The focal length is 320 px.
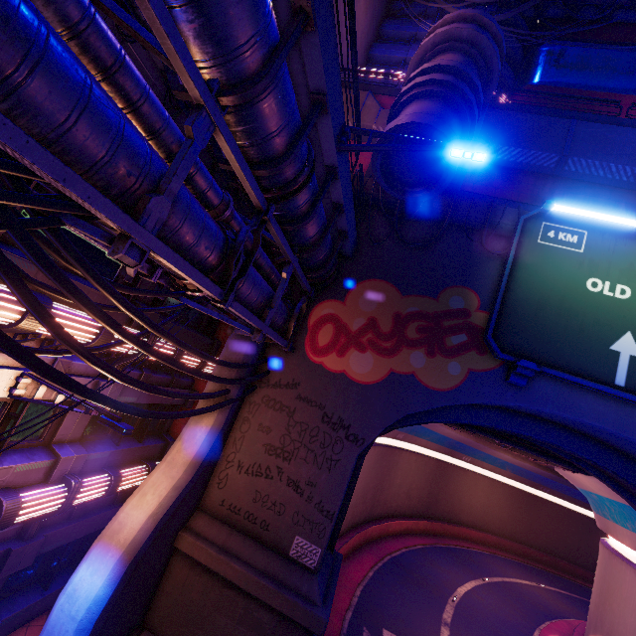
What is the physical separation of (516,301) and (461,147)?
6.13 m

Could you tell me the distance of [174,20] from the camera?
13.0 ft

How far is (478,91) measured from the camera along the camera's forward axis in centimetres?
1025

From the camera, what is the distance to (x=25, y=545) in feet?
28.6

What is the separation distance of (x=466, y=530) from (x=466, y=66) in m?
45.2

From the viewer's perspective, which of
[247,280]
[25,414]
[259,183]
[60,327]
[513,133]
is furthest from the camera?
[513,133]

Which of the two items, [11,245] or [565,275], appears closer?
[11,245]

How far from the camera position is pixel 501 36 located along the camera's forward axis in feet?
37.7

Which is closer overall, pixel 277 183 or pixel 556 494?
pixel 277 183

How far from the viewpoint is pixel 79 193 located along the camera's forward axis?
132 inches

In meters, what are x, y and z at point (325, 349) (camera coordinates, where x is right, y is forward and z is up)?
(0.28, 12.00, -1.18)

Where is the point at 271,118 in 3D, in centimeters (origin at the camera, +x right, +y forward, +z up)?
(-79, 547, 343)

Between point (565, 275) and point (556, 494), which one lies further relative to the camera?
point (556, 494)

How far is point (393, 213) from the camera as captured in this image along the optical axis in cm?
1311

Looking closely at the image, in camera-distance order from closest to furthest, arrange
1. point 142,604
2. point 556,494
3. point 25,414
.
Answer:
1. point 25,414
2. point 142,604
3. point 556,494

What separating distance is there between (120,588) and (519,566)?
45.2 meters

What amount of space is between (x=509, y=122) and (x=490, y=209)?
6602 mm

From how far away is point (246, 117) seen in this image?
208 inches

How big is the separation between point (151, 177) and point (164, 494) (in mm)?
8488

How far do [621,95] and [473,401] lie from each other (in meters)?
30.1

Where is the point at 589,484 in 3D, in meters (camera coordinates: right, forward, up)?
(14.61, 17.09, -8.95)

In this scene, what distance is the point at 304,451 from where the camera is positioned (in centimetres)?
1111

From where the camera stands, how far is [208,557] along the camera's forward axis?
1004 centimetres
